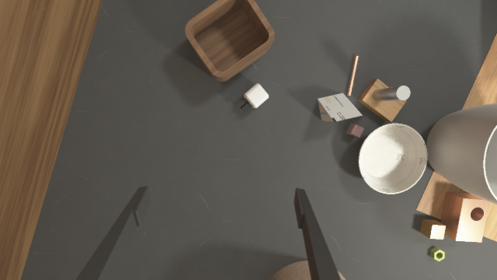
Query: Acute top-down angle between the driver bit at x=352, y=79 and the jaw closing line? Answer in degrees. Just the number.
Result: 81
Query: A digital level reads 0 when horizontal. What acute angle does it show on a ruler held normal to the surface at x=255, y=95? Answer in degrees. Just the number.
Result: 89
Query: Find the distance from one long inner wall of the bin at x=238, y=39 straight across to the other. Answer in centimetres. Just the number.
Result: 7.3
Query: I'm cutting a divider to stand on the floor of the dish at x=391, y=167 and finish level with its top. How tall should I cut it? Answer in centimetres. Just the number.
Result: 2.9
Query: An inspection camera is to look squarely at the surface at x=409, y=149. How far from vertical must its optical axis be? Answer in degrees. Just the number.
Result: 51
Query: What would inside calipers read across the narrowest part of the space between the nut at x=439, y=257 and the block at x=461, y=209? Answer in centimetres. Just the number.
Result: 3.0
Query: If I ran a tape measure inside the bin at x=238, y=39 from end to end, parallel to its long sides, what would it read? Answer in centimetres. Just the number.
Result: 8.8
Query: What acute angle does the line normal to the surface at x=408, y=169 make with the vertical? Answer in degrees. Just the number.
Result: 53
